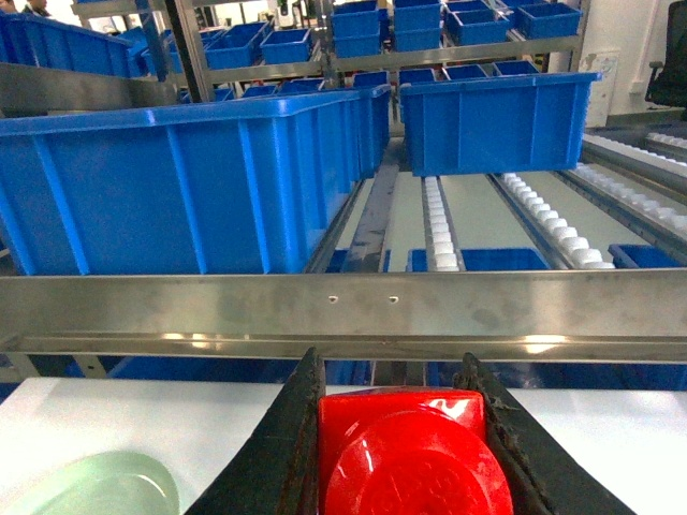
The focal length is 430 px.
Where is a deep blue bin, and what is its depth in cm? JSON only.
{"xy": [516, 123], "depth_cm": 77.4}
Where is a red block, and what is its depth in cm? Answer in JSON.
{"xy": [404, 451], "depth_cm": 6.7}
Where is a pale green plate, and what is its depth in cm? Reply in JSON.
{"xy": [108, 483], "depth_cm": 42.5}
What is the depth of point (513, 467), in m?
0.067
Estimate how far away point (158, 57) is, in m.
0.991
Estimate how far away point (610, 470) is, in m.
0.401
